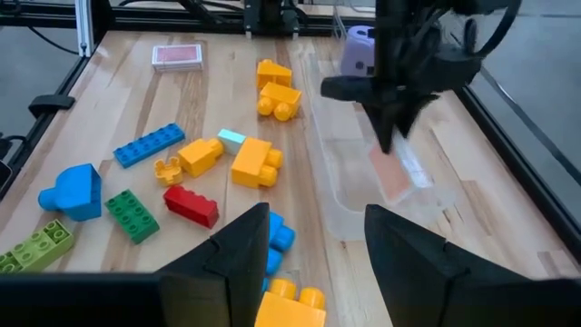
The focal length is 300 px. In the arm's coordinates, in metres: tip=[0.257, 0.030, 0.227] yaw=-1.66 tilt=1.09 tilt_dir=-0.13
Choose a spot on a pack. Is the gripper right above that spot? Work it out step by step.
Pack: at (392, 178)
Going straight down, the gripper lands: below the image
Offset right in the image ≈ 0.133 m
Offset up in the image ≈ 0.178 m
Image right, in the arm's axes = (cos(yaw), sin(yaw)) = (cos(-1.66), sin(-1.66)) = (-0.089, -0.996)
Image up, in the arm's axes = (-sin(yaw), cos(yaw)) = (0.996, -0.089)
Move = offset right × image right + offset up × image up = 0.133 × (-0.089, -0.996) + 0.178 × (0.996, -0.089) = (0.165, -0.148) m
Goal = tip + move = (0.257, 0.030) + (0.165, -0.148) = (0.422, -0.118) m
Distance to move = √(0.165² + (-0.148)²) = 0.222 m
Lined up (within 0.02 m)? 0.222 ≥ 0.02, so no
